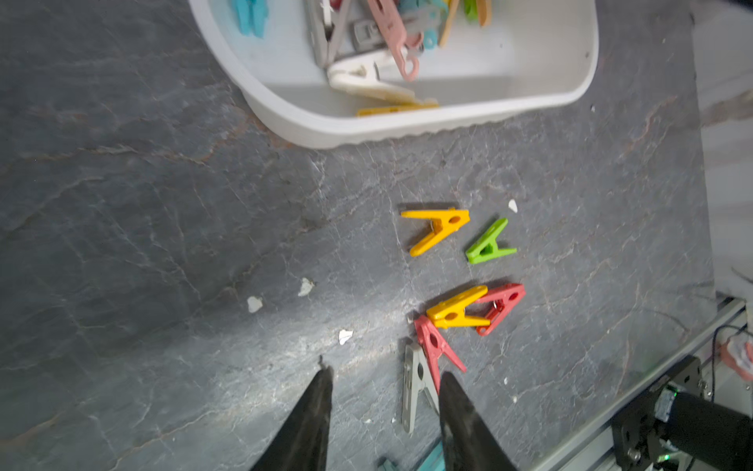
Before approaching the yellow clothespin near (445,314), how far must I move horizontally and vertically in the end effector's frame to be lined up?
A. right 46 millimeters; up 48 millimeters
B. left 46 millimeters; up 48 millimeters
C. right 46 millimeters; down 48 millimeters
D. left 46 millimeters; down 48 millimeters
C. right 46 millimeters; down 48 millimeters

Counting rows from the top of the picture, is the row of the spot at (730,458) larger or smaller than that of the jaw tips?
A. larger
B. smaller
A. larger

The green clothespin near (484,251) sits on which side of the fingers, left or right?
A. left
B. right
B. right

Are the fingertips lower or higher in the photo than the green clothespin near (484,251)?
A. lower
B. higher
A. lower

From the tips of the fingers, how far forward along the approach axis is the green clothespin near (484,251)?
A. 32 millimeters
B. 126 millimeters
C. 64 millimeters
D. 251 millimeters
B. 126 millimeters

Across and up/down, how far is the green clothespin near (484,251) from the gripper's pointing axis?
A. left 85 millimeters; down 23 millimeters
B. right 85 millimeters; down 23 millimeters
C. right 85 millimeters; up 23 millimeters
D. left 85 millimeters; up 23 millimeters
B. right 85 millimeters; down 23 millimeters

